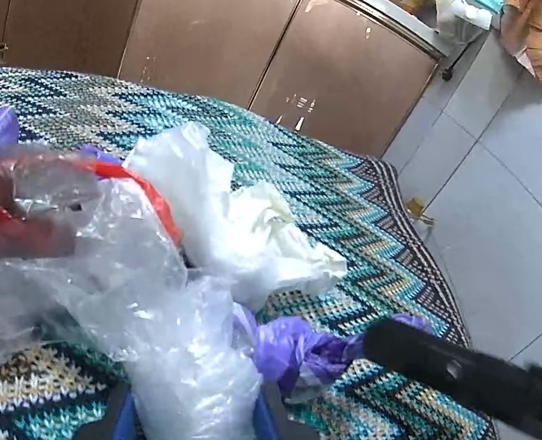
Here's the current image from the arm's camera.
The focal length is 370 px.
Question: Judging by depth only, is pixel (135, 200) nearer to the viewer than pixel (234, 29)? Reply YES or NO.
Answer: YES

Question: Work out how far pixel (213, 235) is from pixel (341, 100). Use inches. Tell me briefly.
Answer: Best guess: 41.2 inches.

Question: What's the camera's distance to pixel (384, 405) (inches)? Answer in a sentence.
Answer: It's roughly 6.9 inches from the lens.

Question: What's the distance from my viewpoint to pixel (402, 37) (inches)? Tell me briefly.
Answer: Estimated at 38.0 inches.

Question: Compute the depth of pixel (213, 235) in camera coordinates. Use inches. Tell me briefly.
Answer: 6.4 inches or so.

Question: In this picture, how far from the camera is pixel (378, 297) (inches)? Tell me briefly.
Answer: Estimated at 9.9 inches.

Question: For this image, determine the depth of pixel (341, 100). Use inches. Answer in a sentence.
Answer: The camera is 43.4 inches from pixel (341, 100).

